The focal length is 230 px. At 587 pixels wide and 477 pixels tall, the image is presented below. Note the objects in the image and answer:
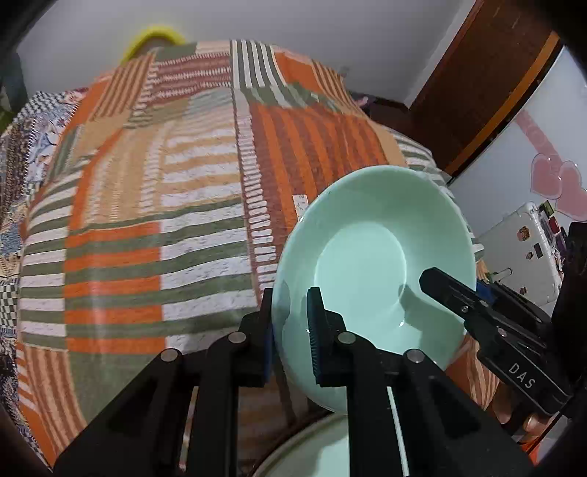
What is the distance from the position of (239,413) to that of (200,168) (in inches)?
8.17

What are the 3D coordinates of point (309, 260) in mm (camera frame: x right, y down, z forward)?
(9, 14, 134)

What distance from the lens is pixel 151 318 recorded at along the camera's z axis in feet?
0.455

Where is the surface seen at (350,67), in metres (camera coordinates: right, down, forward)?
(0.418, -1.266, 1.298)

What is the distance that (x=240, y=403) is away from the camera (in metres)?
0.120

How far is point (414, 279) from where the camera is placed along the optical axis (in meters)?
0.157

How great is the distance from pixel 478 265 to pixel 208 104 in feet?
1.521

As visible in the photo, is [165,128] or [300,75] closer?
[165,128]

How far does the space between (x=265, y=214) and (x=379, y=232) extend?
0.293ft

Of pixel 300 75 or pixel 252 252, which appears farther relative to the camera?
pixel 300 75

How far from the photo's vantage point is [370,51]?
3.878 feet

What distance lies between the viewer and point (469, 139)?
4.140 feet

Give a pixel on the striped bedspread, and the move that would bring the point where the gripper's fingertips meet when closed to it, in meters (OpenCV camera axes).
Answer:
(147, 220), offset (-0.129, -0.049, 0.037)

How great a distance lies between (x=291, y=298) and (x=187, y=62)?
55.8 centimetres

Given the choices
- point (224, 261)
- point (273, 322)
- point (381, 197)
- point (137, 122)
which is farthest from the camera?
point (137, 122)

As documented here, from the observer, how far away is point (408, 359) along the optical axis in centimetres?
6.2

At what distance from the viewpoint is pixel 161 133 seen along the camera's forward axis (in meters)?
0.212

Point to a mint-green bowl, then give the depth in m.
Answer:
(367, 264), 0.155 m

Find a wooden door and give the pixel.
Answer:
(477, 91)

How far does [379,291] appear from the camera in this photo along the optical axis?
0.509 ft

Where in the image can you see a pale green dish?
(311, 451)

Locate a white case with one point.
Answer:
[520,249]
